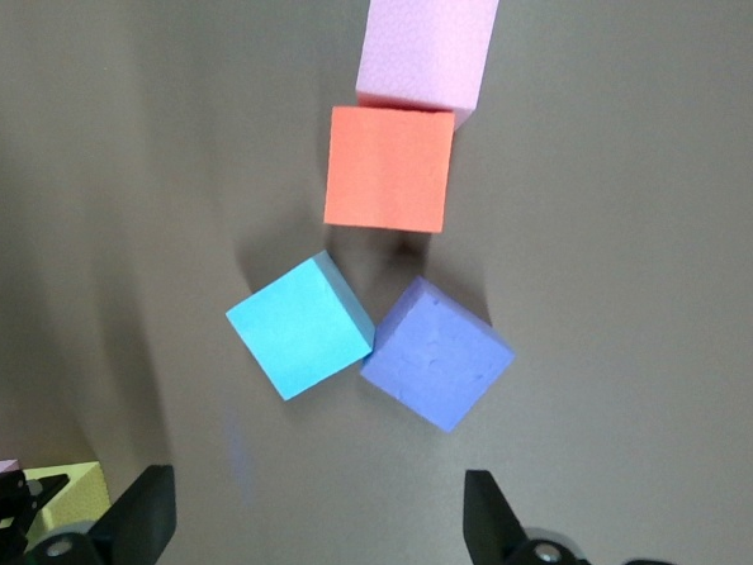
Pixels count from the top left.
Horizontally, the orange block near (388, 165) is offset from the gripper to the right.
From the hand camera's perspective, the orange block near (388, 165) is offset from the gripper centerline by 0.128 m up.
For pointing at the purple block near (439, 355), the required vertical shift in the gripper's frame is up.
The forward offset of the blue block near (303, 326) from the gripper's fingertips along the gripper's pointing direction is 0.111 m.
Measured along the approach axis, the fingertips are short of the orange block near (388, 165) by 0.098 m.
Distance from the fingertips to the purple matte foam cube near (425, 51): 0.205 m.
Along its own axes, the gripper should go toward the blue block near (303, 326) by 0.016 m left and 0.044 m up.
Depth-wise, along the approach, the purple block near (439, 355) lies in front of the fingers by 0.106 m.
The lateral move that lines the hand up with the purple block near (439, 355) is 0.058 m right.
